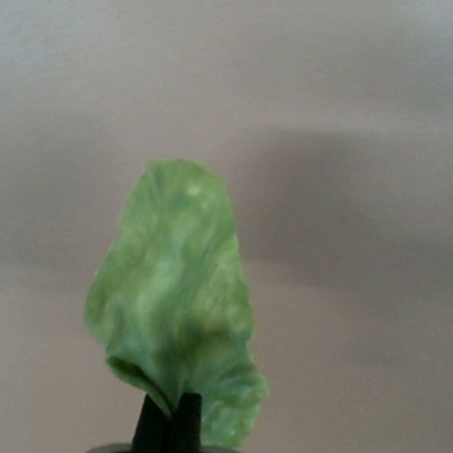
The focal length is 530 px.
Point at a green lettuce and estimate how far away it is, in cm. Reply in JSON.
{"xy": [169, 314], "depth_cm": 14.1}
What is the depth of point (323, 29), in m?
0.256
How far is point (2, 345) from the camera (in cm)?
32.3
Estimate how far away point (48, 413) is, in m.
0.339
